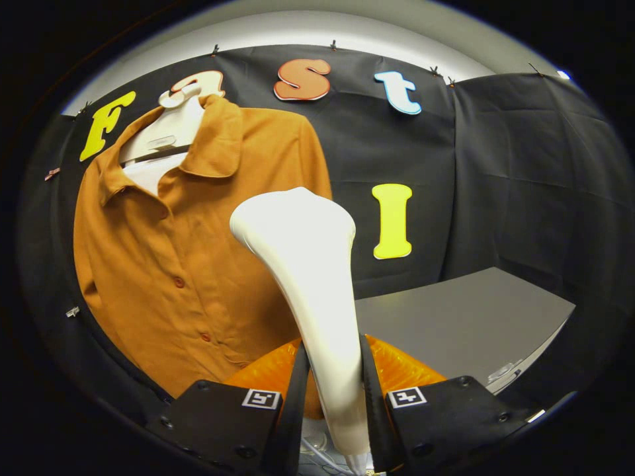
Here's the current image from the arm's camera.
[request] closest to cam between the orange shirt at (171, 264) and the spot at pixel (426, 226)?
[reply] The orange shirt at (171, 264)
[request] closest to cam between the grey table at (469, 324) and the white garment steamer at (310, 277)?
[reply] The white garment steamer
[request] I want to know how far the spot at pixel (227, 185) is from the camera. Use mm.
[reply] 230 millimeters
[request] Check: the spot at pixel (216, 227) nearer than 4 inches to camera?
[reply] No
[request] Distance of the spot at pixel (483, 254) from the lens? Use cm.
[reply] 79.6 centimeters
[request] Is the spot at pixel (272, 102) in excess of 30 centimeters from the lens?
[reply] Yes
